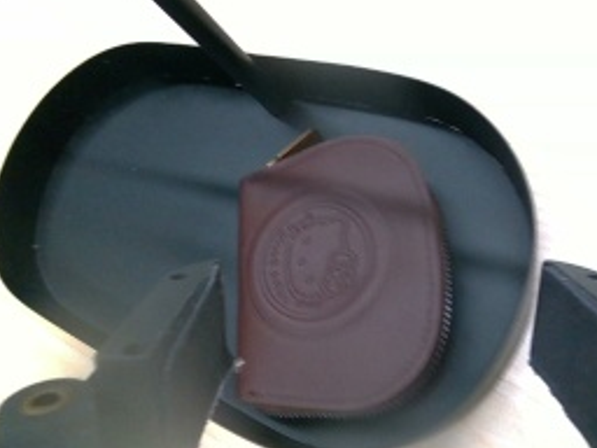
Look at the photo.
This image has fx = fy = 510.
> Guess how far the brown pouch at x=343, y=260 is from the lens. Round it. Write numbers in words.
nineteen centimetres
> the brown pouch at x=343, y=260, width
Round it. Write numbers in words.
eight centimetres
